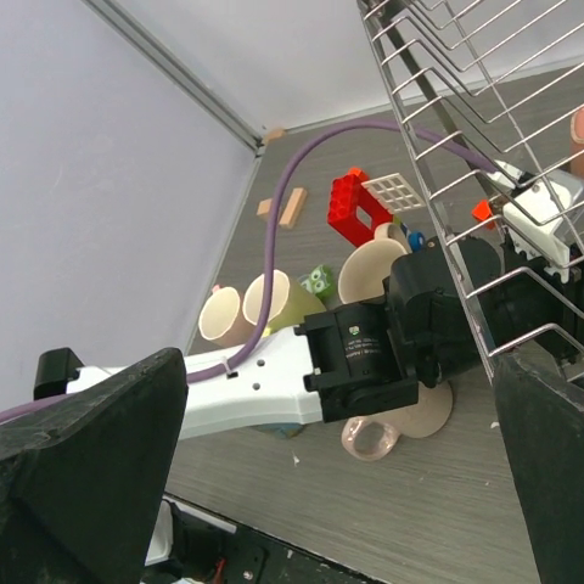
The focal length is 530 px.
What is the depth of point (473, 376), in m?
0.621
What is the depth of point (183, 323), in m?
1.050
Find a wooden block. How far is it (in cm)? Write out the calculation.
Position in the image: (296, 206)
Edges: (285, 227), (302, 187)
Size in pixels = √((302 − 285)² + (227 − 187)²) = 43 px
Physical size ≈ 8.0 cm
Distance from the camera = focal length × physical size ÷ size in pixels = 530 × 8.0 ÷ 43 = 98.6 cm
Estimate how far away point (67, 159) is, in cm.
86.8
